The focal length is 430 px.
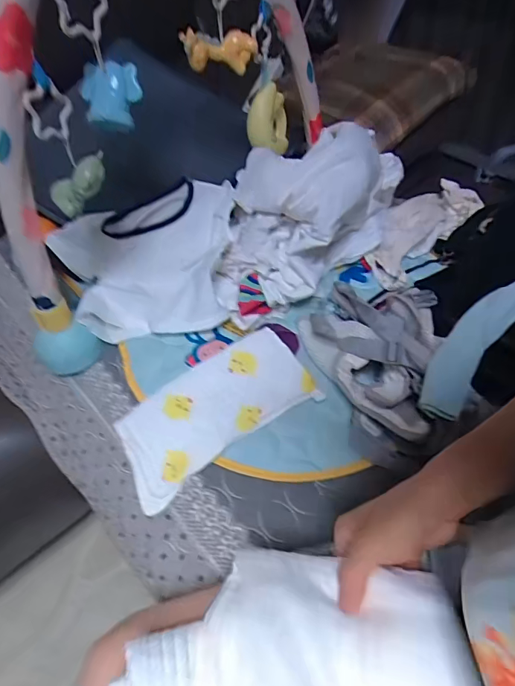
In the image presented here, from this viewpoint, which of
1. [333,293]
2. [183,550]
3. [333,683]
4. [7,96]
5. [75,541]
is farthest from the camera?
[75,541]

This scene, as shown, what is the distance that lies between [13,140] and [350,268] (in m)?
0.507

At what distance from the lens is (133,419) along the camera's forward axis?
22.28 inches

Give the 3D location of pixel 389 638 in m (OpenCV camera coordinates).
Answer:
(0.093, 0.208, 0.305)

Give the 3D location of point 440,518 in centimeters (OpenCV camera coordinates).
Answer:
(14.7, 14.2, 34.9)

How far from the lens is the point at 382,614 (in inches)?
12.73

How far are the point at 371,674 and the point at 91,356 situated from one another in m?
0.517

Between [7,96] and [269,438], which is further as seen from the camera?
[269,438]

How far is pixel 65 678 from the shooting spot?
0.743 m

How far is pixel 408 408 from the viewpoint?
540 mm

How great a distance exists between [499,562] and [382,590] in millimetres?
97

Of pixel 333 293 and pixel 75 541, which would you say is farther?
pixel 75 541

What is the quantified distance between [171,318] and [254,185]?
0.848ft

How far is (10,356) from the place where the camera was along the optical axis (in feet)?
2.342

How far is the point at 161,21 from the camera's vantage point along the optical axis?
2.240ft

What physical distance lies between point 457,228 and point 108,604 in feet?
3.122

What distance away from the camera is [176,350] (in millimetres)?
638

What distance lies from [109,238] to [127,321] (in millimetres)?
139

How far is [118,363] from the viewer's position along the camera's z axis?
0.642 m

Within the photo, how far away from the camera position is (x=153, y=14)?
68.1 cm

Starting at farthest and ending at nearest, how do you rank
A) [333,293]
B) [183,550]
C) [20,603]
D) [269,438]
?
[20,603] > [333,293] > [269,438] > [183,550]

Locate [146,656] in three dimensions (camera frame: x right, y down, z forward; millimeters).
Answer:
(-77, 217, 300)

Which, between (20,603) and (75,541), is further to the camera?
(75,541)
